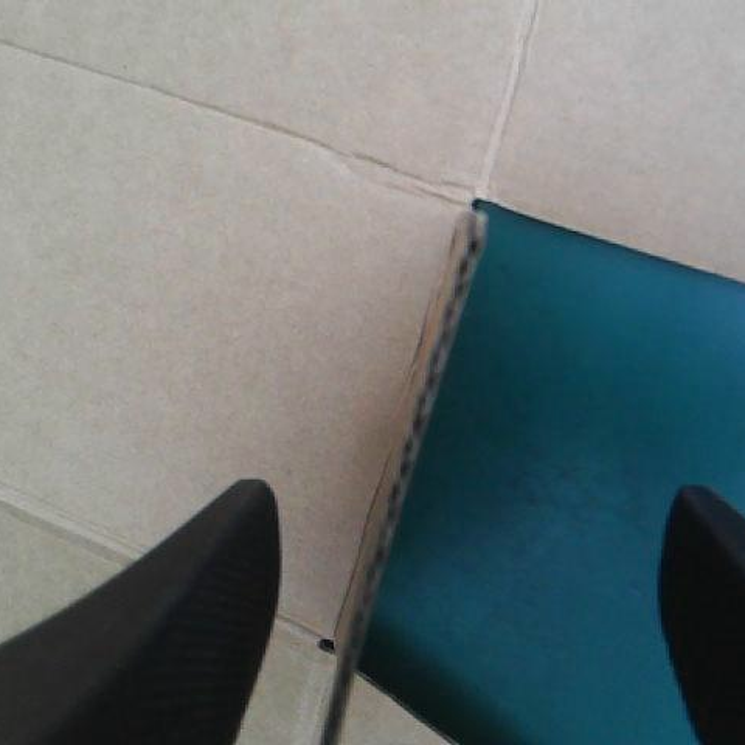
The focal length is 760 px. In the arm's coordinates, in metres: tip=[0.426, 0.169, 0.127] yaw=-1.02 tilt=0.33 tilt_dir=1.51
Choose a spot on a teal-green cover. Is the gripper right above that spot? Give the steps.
Teal-green cover: at (618, 402)
Going straight down, the gripper lands at: (518, 459)
Offset right in the image ≈ 0.021 m
Offset up in the image ≈ 0.014 m
Image right, in the arm's axes = (cos(yaw), sin(yaw)) = (cos(-1.02), sin(-1.02)) = (0.523, -0.852)
Image up, in the arm's axes = (-sin(yaw), cos(yaw)) = (0.852, 0.523)
Move = offset right × image right + offset up × image up = 0.021 × (0.523, -0.852) + 0.014 × (0.852, 0.523) = (0.023, -0.011) m
New position = tip + move = (0.426, 0.169) + (0.023, -0.011) = (0.449, 0.158) m
Length of the move = √(0.023² + (-0.011)²) = 0.025 m
Lined up (within 0.02 m)? 0.025 ≥ 0.02, so no
